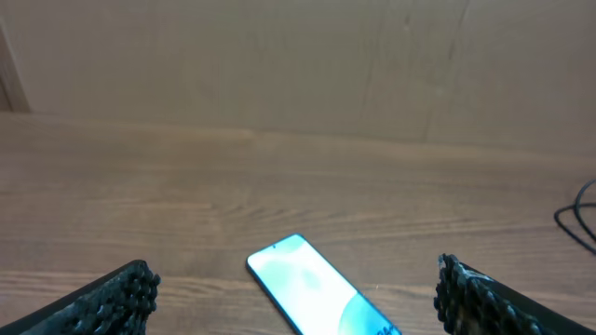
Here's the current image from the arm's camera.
> Lateral offset direction of the phone relative to the TCP: left or right?
right
> Would the hand remain short of the phone following a 6.4 cm forward move along its axis?
yes
> How much should the hand move up or down, in its own frame, to line up with the phone?
17.0 cm down
